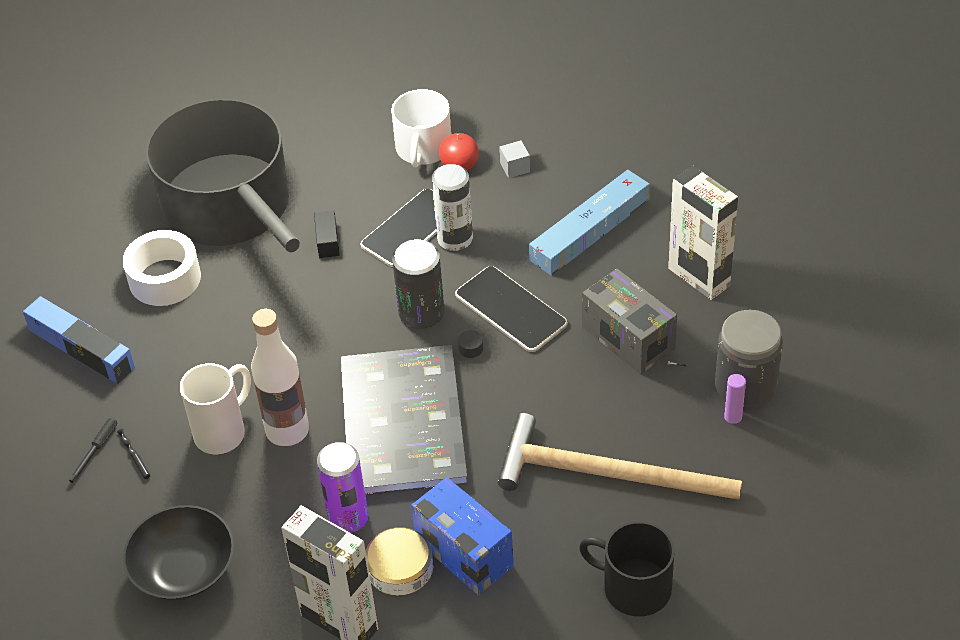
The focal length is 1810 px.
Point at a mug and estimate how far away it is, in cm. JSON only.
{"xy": [635, 567], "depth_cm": 228.8}
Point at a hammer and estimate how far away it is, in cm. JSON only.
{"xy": [601, 466], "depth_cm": 236.9}
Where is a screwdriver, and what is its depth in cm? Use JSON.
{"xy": [96, 445], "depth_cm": 244.4}
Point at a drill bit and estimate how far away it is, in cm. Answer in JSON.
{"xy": [134, 455], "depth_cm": 243.2}
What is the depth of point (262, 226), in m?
2.696
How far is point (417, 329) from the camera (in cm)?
256.8
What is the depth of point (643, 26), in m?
2.976
